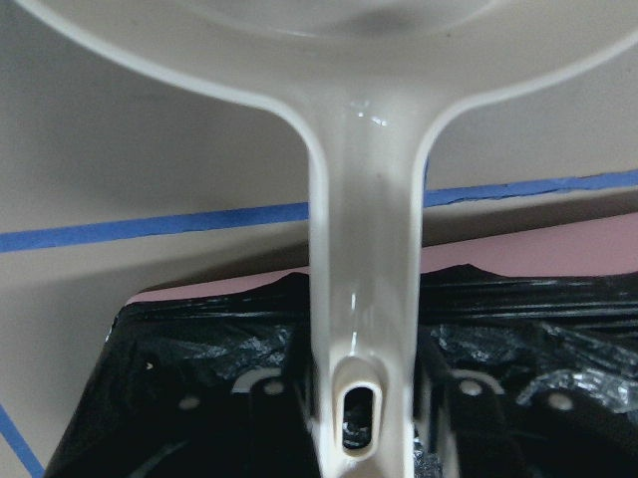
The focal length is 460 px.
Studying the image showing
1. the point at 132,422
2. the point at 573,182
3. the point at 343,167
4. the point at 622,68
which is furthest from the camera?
the point at 573,182

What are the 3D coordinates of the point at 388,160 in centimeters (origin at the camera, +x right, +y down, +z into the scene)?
(1.7, -2.1, 12.4)

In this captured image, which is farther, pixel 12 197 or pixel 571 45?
pixel 12 197

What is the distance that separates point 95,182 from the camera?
18.3 centimetres

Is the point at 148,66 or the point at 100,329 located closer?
the point at 148,66

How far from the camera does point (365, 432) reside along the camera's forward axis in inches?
5.24

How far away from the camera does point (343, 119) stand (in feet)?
0.401

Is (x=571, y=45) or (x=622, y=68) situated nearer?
(x=571, y=45)

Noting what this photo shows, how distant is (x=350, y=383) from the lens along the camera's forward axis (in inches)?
4.97

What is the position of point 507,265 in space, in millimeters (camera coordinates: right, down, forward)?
(81, 12, 202)

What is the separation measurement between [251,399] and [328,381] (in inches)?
1.28

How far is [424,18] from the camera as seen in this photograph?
0.537ft

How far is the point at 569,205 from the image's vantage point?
224mm

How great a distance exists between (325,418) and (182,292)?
0.104 metres

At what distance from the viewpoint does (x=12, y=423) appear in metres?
0.232

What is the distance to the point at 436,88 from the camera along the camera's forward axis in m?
0.123

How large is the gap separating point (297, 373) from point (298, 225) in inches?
4.14

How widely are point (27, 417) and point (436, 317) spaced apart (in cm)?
21.1

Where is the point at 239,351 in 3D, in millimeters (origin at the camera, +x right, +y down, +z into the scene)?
(-30, 41, 166)

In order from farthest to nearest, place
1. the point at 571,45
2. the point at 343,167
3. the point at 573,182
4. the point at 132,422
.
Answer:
the point at 573,182, the point at 571,45, the point at 343,167, the point at 132,422

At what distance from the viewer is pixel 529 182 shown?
0.215m

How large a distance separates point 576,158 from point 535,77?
0.352 feet

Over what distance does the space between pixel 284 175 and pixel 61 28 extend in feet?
0.319
